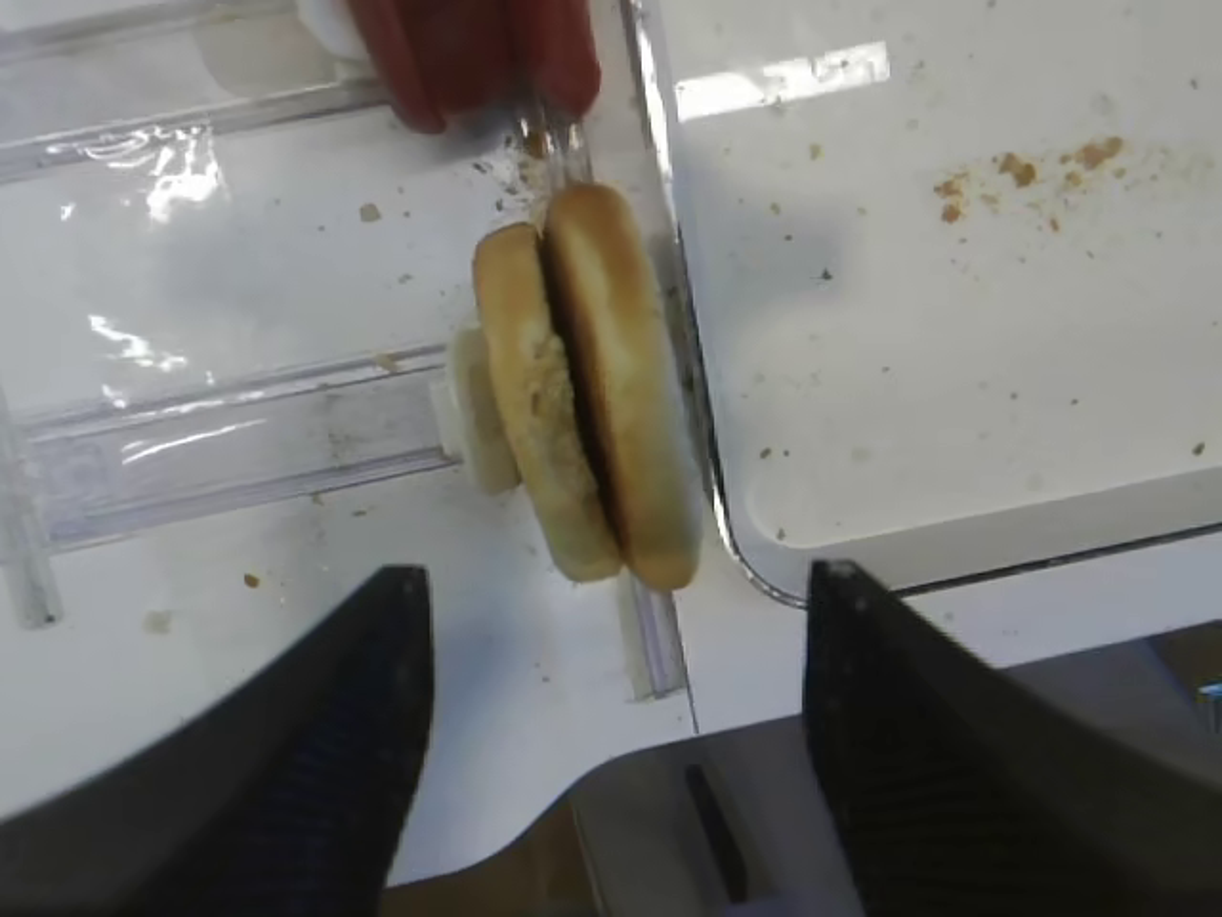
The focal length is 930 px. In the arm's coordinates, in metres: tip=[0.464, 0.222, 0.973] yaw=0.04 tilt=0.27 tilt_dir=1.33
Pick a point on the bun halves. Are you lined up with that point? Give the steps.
Bun halves: pixel (587, 383)
Where the gripper would land: (588, 516)
Error right in the picture ≈ -0.001 m
Error up in the picture ≈ 0.027 m
Picture right, in the arm's axes = (cos(yaw), sin(yaw)) = (cos(0.04), sin(0.04)) = (0.999, 0.040)
Picture up, in the arm's axes = (-sin(yaw), cos(yaw)) = (-0.040, 0.999)
Move = error right × picture right + error up × picture up = -0.001 × (0.999, 0.040) + 0.027 × (-0.040, 0.999) = (-0.002, 0.027) m
New position = tip + move = (0.464, 0.222) + (-0.002, 0.027) = (0.462, 0.249) m
Distance to move = √((-0.002)² + 0.027²) = 0.027 m
Lined up (within 0.02 m)? 0.027 ≥ 0.02, so no
